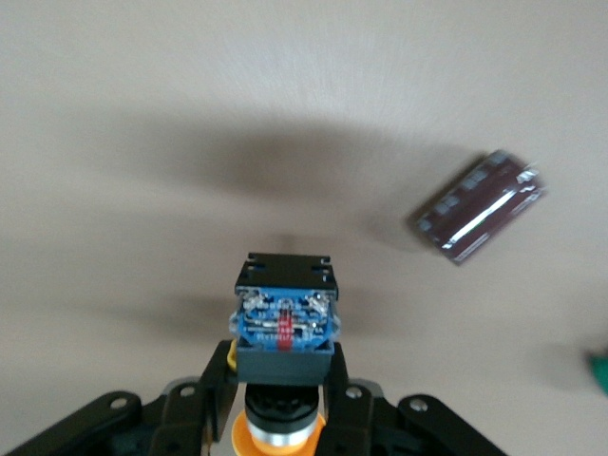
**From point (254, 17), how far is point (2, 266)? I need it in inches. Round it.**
Point (254, 17) and point (2, 266) are 7 in apart.

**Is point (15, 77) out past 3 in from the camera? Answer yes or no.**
yes

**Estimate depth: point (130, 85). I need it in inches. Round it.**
From where the picture was taken, point (130, 85) is about 7 in away.

